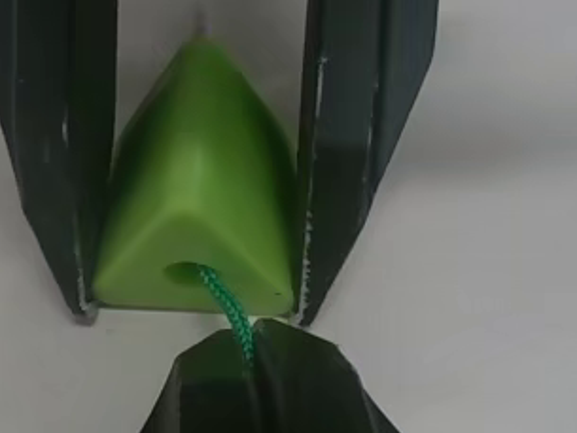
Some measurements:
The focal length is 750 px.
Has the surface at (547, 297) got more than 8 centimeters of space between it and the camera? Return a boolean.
True
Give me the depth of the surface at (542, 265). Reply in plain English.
Maybe 11.9 centimeters.
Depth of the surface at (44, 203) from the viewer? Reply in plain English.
9.6 centimeters from the camera.
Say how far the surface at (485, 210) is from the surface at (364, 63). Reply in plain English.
It comes to 3.8 centimeters.
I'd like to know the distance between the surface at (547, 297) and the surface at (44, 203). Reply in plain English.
Straight line: 7.4 centimeters.
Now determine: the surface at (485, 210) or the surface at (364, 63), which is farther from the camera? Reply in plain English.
The surface at (485, 210) is more distant.
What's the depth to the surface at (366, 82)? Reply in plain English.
It's 9.8 centimeters away.
